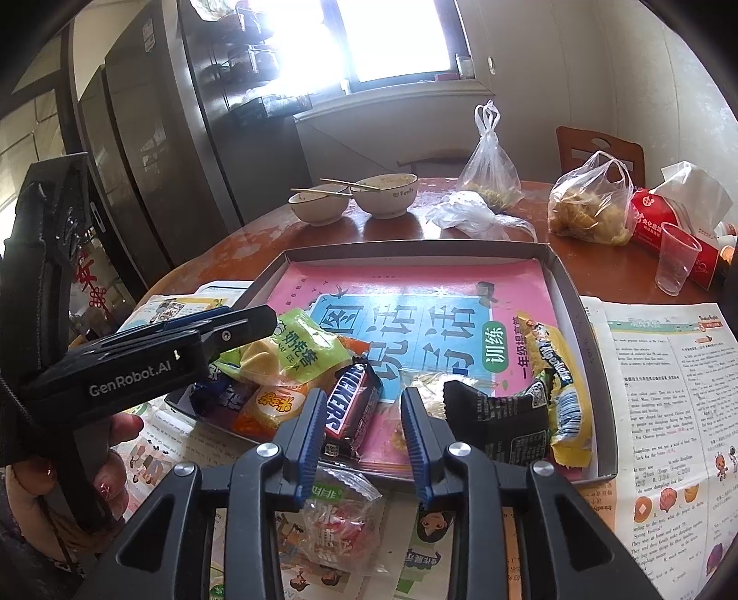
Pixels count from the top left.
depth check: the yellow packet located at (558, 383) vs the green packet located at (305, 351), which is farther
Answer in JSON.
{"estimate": "green packet"}

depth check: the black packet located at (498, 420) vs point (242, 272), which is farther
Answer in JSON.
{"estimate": "point (242, 272)"}

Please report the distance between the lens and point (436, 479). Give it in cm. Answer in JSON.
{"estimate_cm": 7.1}

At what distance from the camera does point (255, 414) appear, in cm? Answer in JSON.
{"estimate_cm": 16.4}

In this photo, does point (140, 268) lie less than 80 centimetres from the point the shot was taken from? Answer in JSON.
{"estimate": false}

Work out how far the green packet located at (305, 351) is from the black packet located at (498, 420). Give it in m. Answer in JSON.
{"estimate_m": 0.129}

